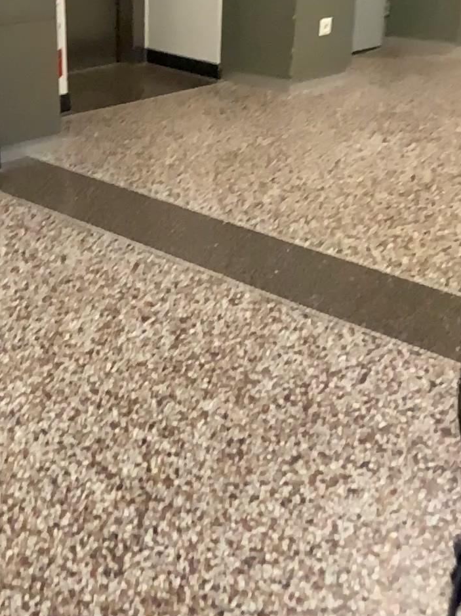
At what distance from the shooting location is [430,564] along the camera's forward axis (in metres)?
2.04

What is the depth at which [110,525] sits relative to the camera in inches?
83.3

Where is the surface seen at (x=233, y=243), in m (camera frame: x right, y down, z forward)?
(0.01, -0.22, 3.60)

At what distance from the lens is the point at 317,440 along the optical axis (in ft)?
8.01

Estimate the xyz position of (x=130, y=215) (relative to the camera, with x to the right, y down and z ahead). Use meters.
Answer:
(-0.37, -0.35, 3.84)

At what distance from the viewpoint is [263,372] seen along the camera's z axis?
2.74 metres

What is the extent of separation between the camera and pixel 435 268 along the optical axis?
11.1ft

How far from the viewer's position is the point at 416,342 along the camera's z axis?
2921mm

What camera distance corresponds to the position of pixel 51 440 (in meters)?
2.40

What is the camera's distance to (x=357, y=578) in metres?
1.99

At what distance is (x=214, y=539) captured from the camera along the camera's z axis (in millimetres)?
2084

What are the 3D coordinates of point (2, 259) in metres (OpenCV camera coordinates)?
(-0.76, -0.16, 3.41)
